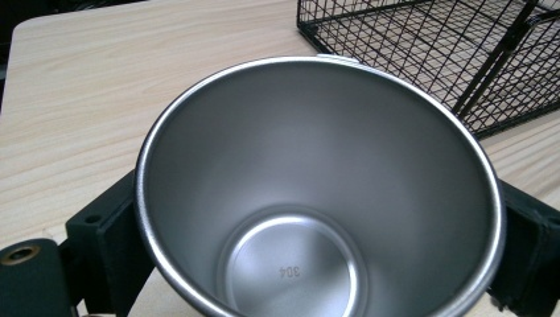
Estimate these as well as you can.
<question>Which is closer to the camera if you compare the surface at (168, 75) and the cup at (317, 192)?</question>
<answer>the cup at (317, 192)</answer>
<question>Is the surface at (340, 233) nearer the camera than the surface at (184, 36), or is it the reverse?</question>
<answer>the surface at (340, 233)</answer>
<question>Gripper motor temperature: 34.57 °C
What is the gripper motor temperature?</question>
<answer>The gripper motor temperature is 34.57 °C.</answer>
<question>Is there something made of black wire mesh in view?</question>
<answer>Yes, a black wire mesh basket is in view.</answer>
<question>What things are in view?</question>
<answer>A metal cup, a black wire basket, a light wood-look table and the black gripper fingers are in view.</answer>
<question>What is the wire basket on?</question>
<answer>The wood-look table.</answer>
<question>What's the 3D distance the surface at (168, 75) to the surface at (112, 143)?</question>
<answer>~8.6 cm</answer>
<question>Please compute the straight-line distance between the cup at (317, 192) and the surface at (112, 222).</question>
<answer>~6.9 cm</answer>
